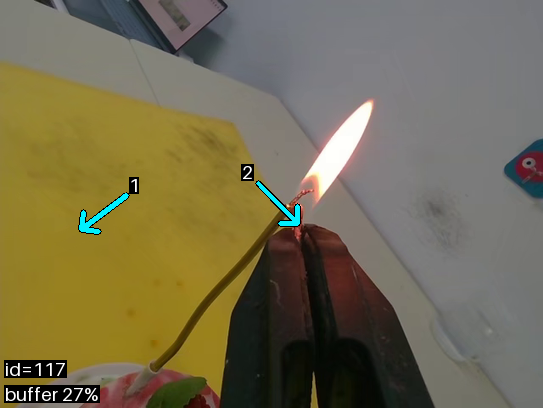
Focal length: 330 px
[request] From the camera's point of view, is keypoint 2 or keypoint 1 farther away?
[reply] keypoint 1
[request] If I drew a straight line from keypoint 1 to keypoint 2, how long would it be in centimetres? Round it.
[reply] about 22 cm
